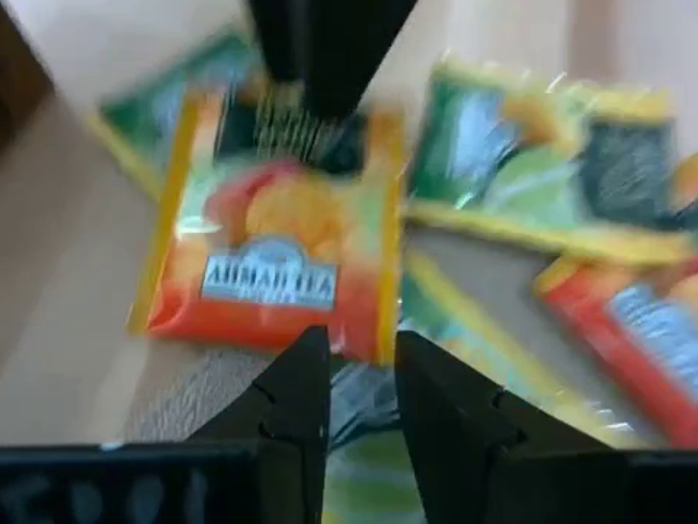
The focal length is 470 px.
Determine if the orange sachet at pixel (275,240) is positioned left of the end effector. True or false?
true
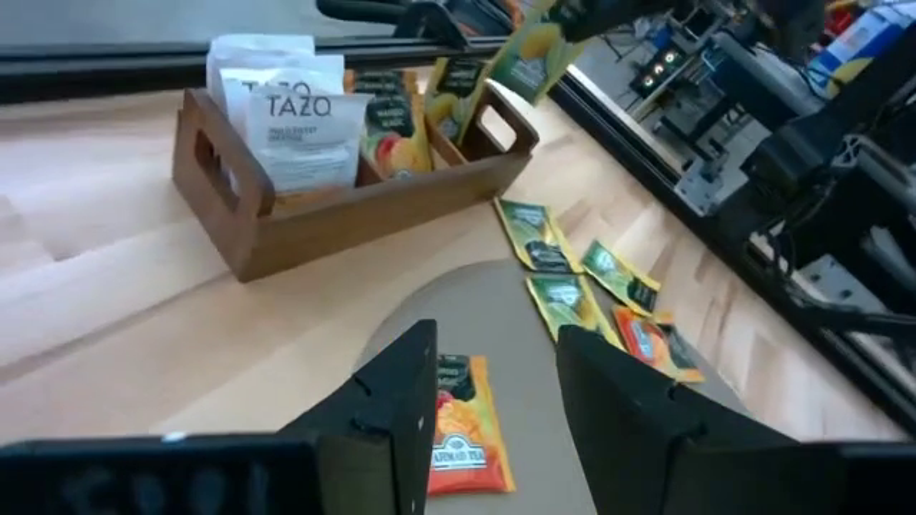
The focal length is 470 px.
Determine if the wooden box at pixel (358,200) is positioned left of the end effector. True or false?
true
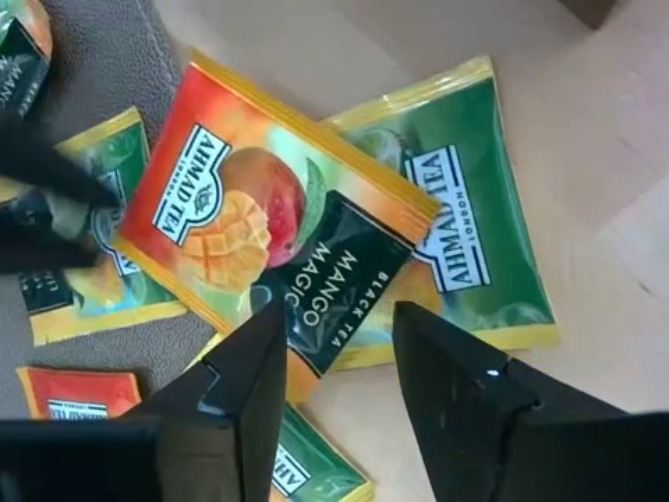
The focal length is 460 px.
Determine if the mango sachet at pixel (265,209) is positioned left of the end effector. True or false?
true
